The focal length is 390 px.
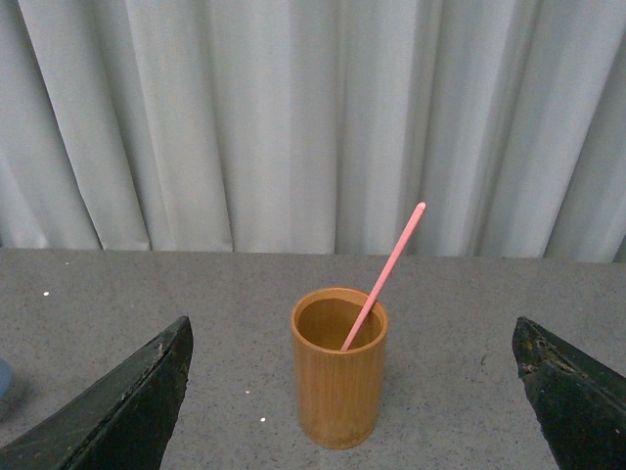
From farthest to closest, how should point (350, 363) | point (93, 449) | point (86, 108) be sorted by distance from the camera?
point (86, 108)
point (350, 363)
point (93, 449)

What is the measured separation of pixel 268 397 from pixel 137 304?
9.75 inches

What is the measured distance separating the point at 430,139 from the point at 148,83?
41.1 centimetres

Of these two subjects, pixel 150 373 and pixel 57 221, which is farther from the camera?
pixel 57 221

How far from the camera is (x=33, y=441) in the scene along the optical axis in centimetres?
6.1

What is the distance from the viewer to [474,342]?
47.5 cm

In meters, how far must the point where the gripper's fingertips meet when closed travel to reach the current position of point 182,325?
0.04

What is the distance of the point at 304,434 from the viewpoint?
0.37m

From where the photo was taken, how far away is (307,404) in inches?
13.56

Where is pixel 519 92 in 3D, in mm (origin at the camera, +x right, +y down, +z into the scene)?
(304, -216, 568)

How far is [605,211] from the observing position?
62.8cm

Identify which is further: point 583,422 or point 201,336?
point 201,336

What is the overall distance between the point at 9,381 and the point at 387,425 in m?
0.38

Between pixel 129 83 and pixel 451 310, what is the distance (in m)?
0.54

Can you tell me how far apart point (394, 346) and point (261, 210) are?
0.29 meters

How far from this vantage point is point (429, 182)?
63.6 cm

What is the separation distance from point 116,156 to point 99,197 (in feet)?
0.24

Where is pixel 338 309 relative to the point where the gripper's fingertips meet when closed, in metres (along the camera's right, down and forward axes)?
(0.016, 0.043, 0.265)

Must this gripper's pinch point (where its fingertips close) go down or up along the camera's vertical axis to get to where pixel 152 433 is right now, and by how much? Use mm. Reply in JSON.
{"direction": "down", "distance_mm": 17}

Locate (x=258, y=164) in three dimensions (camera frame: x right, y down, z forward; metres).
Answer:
(-0.082, -0.112, 0.585)

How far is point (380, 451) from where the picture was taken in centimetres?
35.8

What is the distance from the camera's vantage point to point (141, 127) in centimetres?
56.4

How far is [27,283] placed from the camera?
1.897 ft

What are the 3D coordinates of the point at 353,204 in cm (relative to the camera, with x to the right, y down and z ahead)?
(6.6, -5.9, 64.3)

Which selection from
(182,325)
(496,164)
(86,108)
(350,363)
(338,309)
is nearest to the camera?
(182,325)

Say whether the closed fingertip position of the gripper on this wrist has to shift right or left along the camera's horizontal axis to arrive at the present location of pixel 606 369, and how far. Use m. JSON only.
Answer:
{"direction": "right", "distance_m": 0.052}
